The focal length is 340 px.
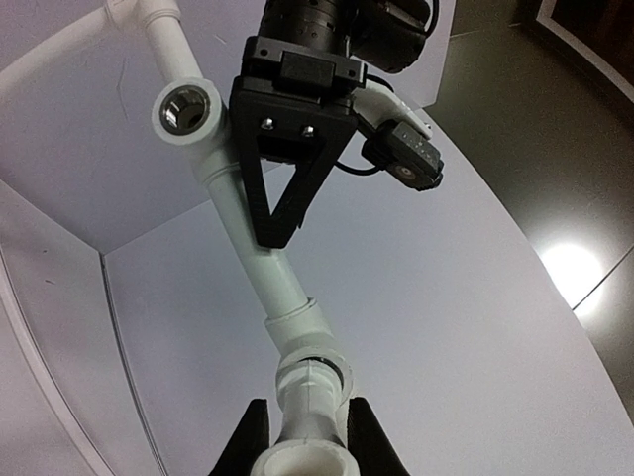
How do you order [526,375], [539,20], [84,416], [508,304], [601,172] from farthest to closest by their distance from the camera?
[539,20]
[601,172]
[508,304]
[526,375]
[84,416]

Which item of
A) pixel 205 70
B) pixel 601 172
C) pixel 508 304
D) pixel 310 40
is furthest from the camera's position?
pixel 601 172

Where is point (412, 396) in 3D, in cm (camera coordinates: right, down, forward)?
(19.2, 29.2, 57.1)

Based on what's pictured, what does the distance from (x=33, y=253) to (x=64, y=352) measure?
18.1cm

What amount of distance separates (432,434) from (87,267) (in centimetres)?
77.9

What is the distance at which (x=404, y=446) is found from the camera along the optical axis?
531 millimetres

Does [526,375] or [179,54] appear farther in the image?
[526,375]

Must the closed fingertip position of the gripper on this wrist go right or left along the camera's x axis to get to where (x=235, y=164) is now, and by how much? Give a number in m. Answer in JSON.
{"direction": "left", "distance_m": 0.045}

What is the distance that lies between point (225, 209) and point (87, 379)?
49.6cm

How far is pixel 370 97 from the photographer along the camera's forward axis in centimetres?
19.7

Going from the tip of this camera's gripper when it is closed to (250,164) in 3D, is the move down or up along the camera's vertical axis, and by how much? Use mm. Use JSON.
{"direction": "up", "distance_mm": 90}

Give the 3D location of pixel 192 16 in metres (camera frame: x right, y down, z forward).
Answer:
(-0.175, -0.332, 0.415)

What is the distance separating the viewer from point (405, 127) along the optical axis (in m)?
0.205

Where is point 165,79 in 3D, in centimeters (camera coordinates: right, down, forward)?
(-9.2, -10.2, 18.9)

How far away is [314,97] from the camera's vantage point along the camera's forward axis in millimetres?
171

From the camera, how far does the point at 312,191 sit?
18.4cm

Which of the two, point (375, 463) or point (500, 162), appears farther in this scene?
point (500, 162)

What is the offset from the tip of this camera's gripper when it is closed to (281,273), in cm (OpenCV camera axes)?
(-1.8, -3.2, 9.9)

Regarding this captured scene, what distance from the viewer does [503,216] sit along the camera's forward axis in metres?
0.708

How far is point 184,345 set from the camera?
0.648 metres

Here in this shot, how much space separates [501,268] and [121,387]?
0.819m

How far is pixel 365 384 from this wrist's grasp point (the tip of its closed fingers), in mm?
552

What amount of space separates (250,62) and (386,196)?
62.9 cm

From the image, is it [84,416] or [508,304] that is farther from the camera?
[508,304]

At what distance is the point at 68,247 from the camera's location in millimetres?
591

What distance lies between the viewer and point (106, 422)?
0.446m

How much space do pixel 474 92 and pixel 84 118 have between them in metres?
1.037
